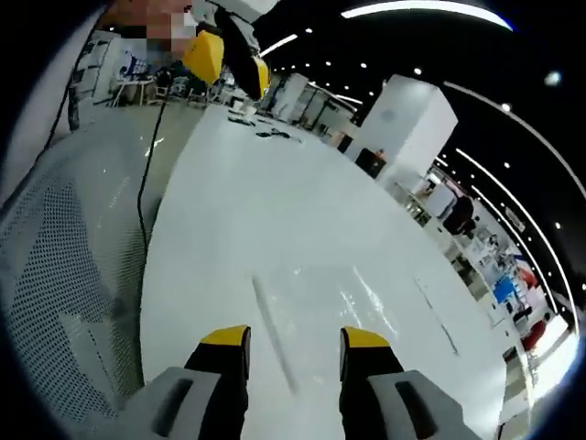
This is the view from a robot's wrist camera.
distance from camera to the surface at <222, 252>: 25.3cm.
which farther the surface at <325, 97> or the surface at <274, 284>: The surface at <325, 97>.
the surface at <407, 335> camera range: 27.8cm.
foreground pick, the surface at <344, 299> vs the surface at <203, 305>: The surface at <203, 305>.
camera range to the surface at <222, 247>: 26.0cm.
